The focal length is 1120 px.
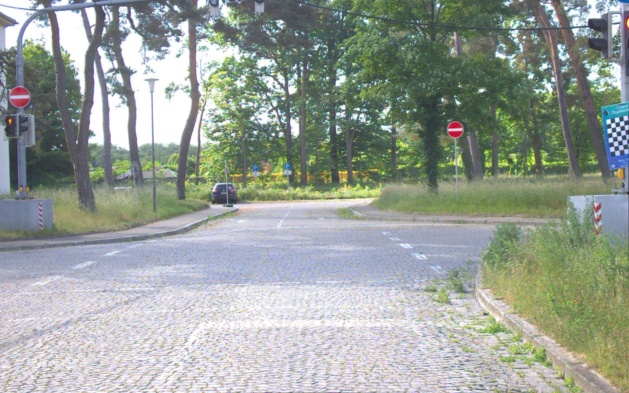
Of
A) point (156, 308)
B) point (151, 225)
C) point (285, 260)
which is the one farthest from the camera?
point (151, 225)

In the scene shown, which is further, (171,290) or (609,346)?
(171,290)

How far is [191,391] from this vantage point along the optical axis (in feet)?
26.4

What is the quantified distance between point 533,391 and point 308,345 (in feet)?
8.26

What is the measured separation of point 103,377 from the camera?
28.6ft

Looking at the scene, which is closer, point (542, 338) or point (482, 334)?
point (542, 338)

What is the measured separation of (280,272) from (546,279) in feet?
20.4

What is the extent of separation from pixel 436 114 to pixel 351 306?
106ft

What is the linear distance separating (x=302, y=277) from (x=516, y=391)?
8.65 metres

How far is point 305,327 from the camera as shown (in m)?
11.4

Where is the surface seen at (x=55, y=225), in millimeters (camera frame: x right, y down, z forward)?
(-7253, 922, 31743)

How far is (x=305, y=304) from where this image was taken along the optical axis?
44.1ft

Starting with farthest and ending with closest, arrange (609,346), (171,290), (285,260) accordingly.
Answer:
(285,260)
(171,290)
(609,346)

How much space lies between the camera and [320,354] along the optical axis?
9661 mm

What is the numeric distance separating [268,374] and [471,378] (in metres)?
1.56

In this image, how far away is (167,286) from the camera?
16.2 m

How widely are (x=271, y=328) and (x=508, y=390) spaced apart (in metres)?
3.57

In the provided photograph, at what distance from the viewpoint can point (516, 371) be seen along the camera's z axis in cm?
907

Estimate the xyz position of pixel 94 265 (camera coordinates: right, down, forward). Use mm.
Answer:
(-4000, 1337, 20610)

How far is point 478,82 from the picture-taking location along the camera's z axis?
42.0 meters

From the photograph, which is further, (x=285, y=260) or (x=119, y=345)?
(x=285, y=260)

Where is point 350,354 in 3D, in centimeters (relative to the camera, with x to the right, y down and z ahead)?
(33, 139, 972)

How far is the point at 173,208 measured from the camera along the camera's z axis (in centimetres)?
4610
